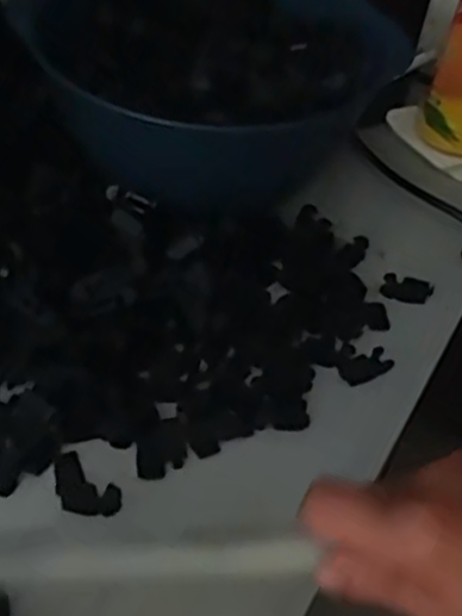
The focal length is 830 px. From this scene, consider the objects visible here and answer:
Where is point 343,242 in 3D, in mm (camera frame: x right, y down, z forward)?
(69, -41, 512)

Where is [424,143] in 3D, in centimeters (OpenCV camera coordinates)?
(14.0, -11.9, 60.4)

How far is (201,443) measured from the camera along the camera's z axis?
404 millimetres

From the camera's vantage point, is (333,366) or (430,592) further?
(333,366)

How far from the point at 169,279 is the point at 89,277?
0.139 ft

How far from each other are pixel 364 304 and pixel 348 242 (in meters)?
0.049

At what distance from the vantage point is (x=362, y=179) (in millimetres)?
560

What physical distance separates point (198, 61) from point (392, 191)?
15.5 cm

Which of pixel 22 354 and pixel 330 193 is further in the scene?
pixel 330 193

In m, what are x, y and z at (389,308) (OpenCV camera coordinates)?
(0.092, 0.000, 0.487)

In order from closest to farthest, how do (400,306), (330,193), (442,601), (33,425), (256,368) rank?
(442,601) → (33,425) → (256,368) → (400,306) → (330,193)

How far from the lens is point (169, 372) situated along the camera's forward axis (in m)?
0.423

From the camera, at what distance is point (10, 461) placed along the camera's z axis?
0.383m

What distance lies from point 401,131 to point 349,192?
0.323 feet

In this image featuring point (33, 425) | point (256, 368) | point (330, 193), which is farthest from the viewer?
point (330, 193)

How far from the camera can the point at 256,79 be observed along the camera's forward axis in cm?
53.6

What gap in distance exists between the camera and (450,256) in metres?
0.521

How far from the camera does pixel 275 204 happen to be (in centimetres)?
51.5

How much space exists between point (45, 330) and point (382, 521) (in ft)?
0.656

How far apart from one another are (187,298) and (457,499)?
191mm

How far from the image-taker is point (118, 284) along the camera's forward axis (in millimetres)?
433

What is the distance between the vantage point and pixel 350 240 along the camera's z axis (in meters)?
0.517

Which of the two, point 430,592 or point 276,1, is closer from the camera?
point 430,592
